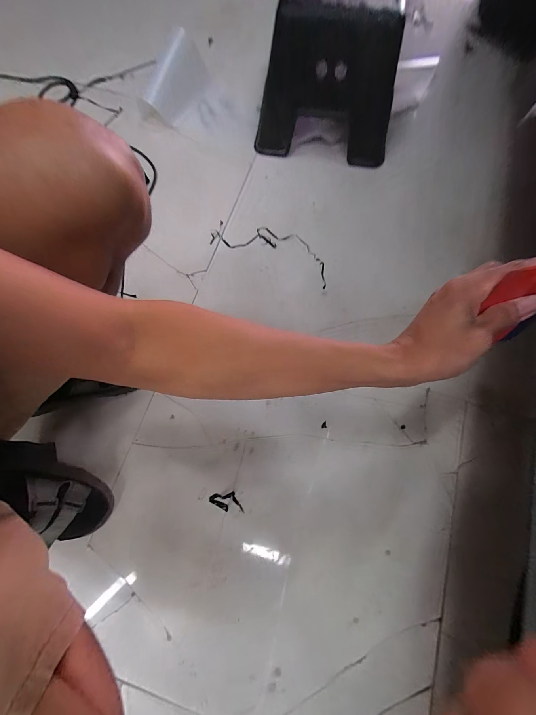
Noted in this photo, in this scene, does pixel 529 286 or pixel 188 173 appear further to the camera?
pixel 188 173

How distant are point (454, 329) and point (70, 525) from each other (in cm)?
61.7

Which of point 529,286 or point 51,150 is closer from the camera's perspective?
point 51,150

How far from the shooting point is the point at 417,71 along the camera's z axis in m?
0.734

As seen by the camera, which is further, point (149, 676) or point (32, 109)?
point (149, 676)

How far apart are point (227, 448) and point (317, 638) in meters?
0.329

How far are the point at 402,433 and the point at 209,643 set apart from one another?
481mm

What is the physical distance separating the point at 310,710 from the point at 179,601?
0.828ft

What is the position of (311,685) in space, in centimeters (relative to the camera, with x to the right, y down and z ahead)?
(6.7, 51.1, 42.3)

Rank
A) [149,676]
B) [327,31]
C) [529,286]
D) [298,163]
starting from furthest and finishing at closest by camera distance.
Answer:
[298,163]
[327,31]
[149,676]
[529,286]

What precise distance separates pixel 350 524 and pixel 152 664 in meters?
0.382

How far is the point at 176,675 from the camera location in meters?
0.425

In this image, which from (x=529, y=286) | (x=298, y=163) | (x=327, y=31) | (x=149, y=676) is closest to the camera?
(x=529, y=286)

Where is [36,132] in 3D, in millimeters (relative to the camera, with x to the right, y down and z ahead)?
(-147, -143, 173)

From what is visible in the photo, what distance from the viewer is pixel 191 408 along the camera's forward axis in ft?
1.774

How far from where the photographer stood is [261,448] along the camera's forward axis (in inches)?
20.64

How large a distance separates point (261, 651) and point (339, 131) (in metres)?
1.099

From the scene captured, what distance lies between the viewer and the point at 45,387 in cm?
31.2

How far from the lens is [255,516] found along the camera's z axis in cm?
48.8

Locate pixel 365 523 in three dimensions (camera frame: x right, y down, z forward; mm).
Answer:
(173, 295, 482)

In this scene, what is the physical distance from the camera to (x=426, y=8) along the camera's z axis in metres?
0.916

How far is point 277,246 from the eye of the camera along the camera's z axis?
64.5 cm

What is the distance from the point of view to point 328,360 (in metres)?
0.221
